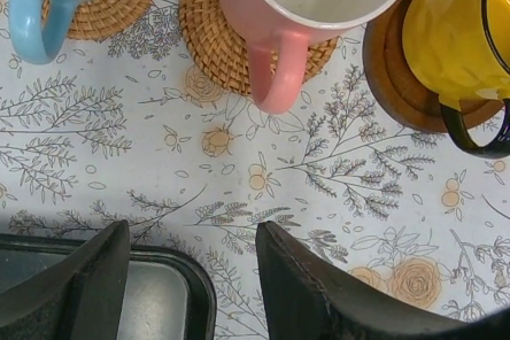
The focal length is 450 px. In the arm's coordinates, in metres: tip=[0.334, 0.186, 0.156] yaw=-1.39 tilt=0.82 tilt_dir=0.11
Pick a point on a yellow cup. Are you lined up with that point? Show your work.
Yellow cup: pixel (480, 25)
Spot straight below the gripper: (179, 190)
Error right in the picture ≈ 0.141 m
Error up in the picture ≈ 0.085 m
Picture right, in the arm's axes = (cos(yaw), sin(yaw)) = (cos(-1.39), sin(-1.39)) = (0.180, -0.984)
Picture up, in the arm's axes = (-sin(yaw), cos(yaw)) = (0.984, 0.180)
Move = error right * picture right + error up * picture up = 0.141 * (0.180, -0.984) + 0.085 * (0.984, 0.180) = (0.109, -0.123) m
New position = tip + move = (0.334, 0.186) + (0.109, -0.123) = (0.443, 0.063) m
Length of the move = sqrt(0.109^2 + (-0.123)^2) = 0.164 m
Lined up (within 0.02 m)? 0.164 >= 0.02, so no
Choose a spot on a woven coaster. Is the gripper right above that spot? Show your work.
Woven coaster: pixel (102, 17)
Spot straight below the gripper: (179, 190)
Error right in the picture ≈ -0.047 m
Error up in the picture ≈ 0.109 m
Picture right, in the arm's axes = (cos(yaw), sin(yaw)) = (cos(-1.39), sin(-1.39)) = (0.180, -0.984)
Picture up, in the arm's axes = (-sin(yaw), cos(yaw)) = (0.984, 0.180)
Move = error right * picture right + error up * picture up = -0.047 * (0.180, -0.984) + 0.109 * (0.984, 0.180) = (0.099, 0.066) m
New position = tip + move = (0.334, 0.186) + (0.099, 0.066) = (0.433, 0.252) m
Length of the move = sqrt(0.099^2 + 0.066^2) = 0.119 m
Lined up (within 0.02 m)? 0.119 >= 0.02, so no
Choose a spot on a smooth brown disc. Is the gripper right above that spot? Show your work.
Smooth brown disc: pixel (406, 100)
Spot straight below the gripper: (179, 190)
Error right in the picture ≈ 0.149 m
Error up in the picture ≈ 0.059 m
Picture right, in the arm's axes = (cos(yaw), sin(yaw)) = (cos(-1.39), sin(-1.39)) = (0.180, -0.984)
Picture up, in the arm's axes = (-sin(yaw), cos(yaw)) = (0.984, 0.180)
Move = error right * picture right + error up * picture up = 0.149 * (0.180, -0.984) + 0.059 * (0.984, 0.180) = (0.085, -0.136) m
New position = tip + move = (0.334, 0.186) + (0.085, -0.136) = (0.419, 0.050) m
Length of the move = sqrt(0.085^2 + (-0.136)^2) = 0.160 m
Lined up (within 0.02 m)? 0.160 >= 0.02, so no
